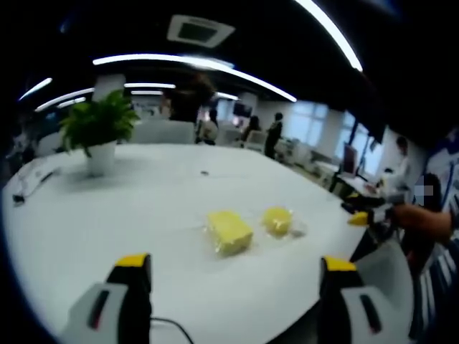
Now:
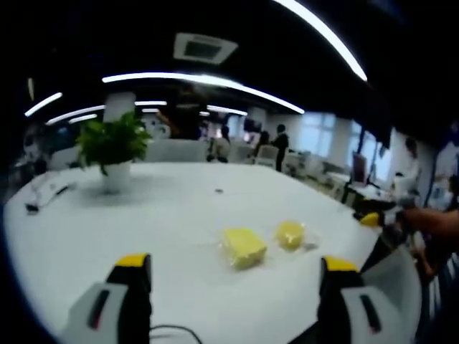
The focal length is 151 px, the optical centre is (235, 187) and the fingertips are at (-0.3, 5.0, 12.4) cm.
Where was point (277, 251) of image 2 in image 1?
[265, 237]
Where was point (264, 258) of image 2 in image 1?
[250, 244]
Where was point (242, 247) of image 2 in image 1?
[228, 233]
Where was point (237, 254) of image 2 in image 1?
[222, 240]
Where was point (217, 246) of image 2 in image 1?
[202, 230]
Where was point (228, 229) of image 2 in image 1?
[214, 214]
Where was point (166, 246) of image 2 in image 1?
[149, 231]
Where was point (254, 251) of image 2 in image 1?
[240, 236]
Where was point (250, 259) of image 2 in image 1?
[236, 245]
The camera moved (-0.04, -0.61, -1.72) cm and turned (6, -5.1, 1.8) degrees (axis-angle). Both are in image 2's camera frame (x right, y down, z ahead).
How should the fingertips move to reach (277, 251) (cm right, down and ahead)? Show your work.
Same point in image 1: (265, 237)
Lens distortion: small
With the camera's turn undone = (265, 237) rotated by (-6, 5.1, -1.8) degrees = (283, 255)
Parallax in x = 283 − 277 = 6 px, too small to triangulate
Estimated depth ≈ 34.4 cm
Right of the camera ≈ 10.6 cm
Down from the camera ≈ 16.1 cm
Offset = (right, down, depth) − fingertips = (10.6, 16.1, 34.4) − (-0.3, 5.0, 12.4) = (10.9, 11.1, 22.0) cm
Would closing now pinch that exact spot? no
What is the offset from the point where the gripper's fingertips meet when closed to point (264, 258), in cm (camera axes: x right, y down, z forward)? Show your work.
Same point in image 1: (250, 244)
Lens distortion: small
With the camera's turn undone = (250, 244) rotated by (-6, 5.1, -1.8) degrees = (267, 263)
Parallax in y = 263 − 258 = 5 px, too small to triangulate
Estimated depth ≈ 31.7 cm
Right of the camera ≈ 6.6 cm
Down from the camera ≈ 16.5 cm
Offset = (right, down, depth) − fingertips = (6.6, 16.5, 31.7) − (-0.3, 5.0, 12.4) = (6.9, 11.5, 19.3) cm
Would closing now pinch that exact spot? no
